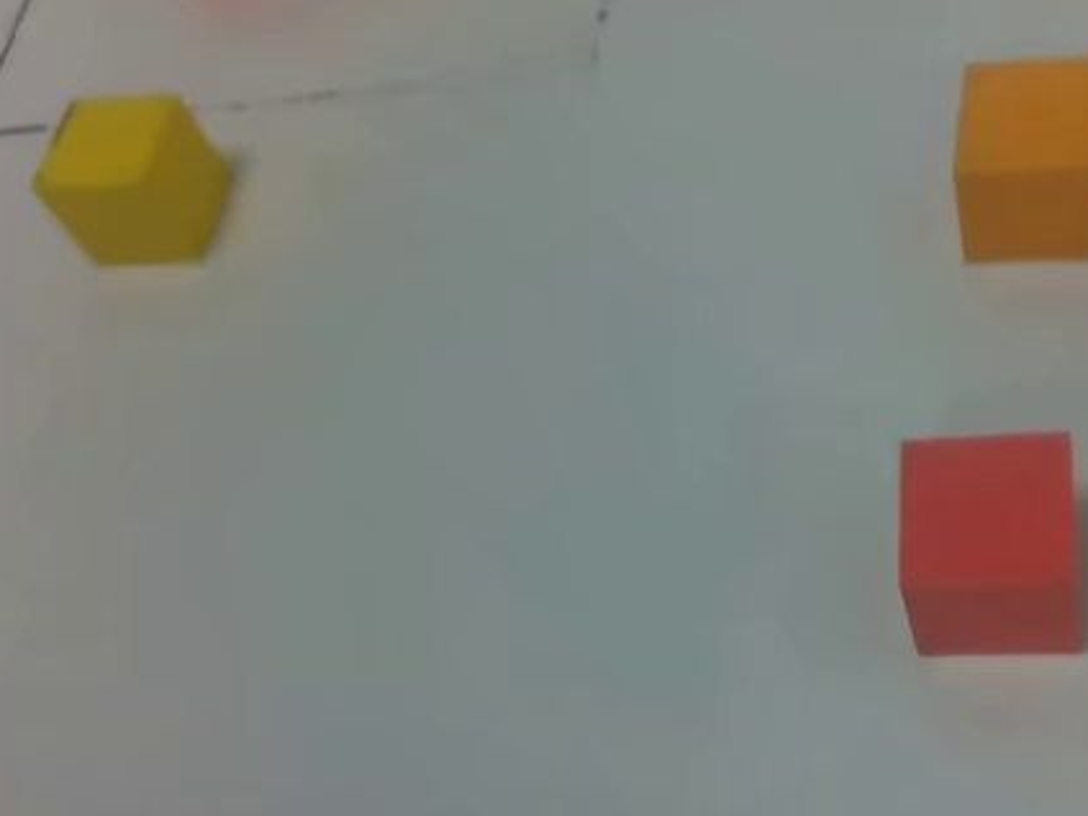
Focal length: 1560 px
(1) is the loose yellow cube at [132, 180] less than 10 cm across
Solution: Yes.
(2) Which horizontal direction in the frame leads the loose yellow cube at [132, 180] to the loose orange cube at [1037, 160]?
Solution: Right.
